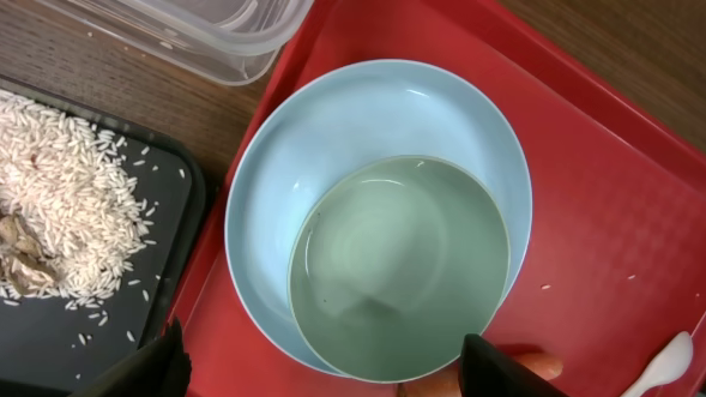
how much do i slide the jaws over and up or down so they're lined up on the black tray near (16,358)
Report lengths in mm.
167 millimeters to the left / 89 millimeters down.
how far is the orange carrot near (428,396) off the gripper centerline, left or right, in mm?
64 millimeters to the right.
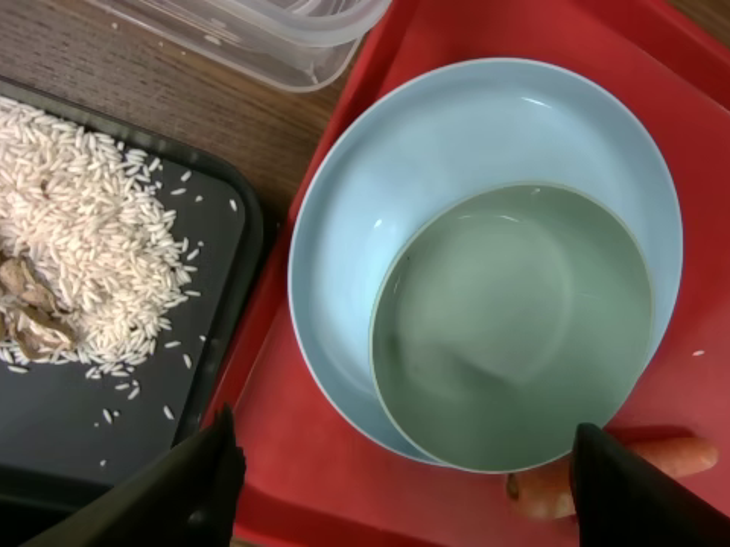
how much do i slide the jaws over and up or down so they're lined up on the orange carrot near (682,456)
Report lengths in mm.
149 millimeters to the right / 132 millimeters down.
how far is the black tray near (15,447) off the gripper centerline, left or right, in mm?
168 millimeters to the left.
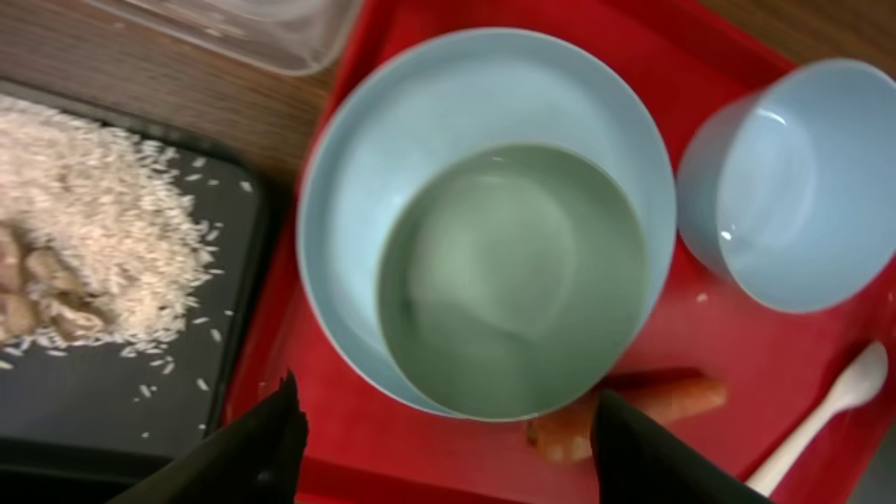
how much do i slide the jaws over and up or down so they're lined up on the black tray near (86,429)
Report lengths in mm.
169 millimeters to the left / 95 millimeters down.
